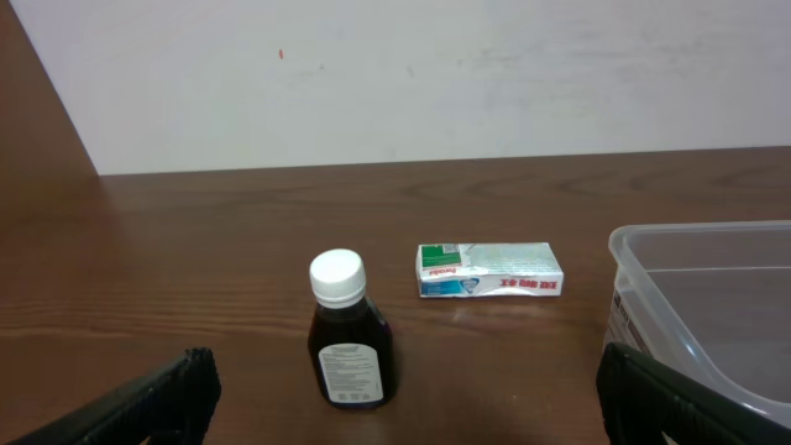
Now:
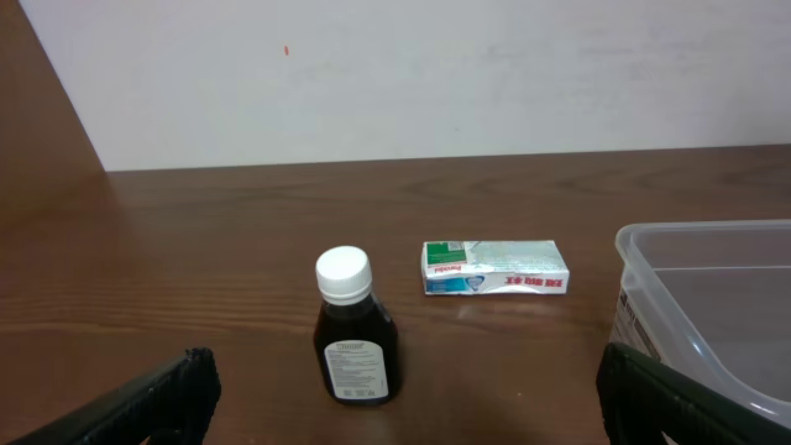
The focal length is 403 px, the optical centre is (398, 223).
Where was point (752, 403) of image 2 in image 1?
[744, 403]
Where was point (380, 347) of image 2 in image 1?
[374, 351]
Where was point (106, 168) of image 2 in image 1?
[99, 172]
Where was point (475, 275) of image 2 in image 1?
[470, 277]
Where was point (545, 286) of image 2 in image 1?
[540, 288]
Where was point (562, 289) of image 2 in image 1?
[557, 291]
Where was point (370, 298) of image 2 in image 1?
[364, 301]
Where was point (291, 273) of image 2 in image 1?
[285, 277]
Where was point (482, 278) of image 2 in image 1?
[477, 281]
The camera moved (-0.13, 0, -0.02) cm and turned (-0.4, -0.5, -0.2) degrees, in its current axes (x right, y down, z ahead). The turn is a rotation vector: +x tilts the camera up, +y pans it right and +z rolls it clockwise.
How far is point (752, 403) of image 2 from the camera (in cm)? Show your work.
Same point in image 1: (744, 403)
Lens distortion: small
With the camera's turn undone = (744, 403) rotated by (0.4, 0.5, 0.2) degrees = (748, 402)
Parallax in x = 748 - 752 = -4 px, too small to triangulate
Depth by eye ≈ 14.8 cm
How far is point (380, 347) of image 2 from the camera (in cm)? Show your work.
Same point in image 1: (374, 351)
Lens distortion: small
With the camera's turn undone = (374, 351) rotated by (0.4, 0.5, 0.2) degrees = (377, 348)
Parallax in x = 377 - 380 = -3 px, too small to triangulate
Depth by eye ≈ 24.2 cm
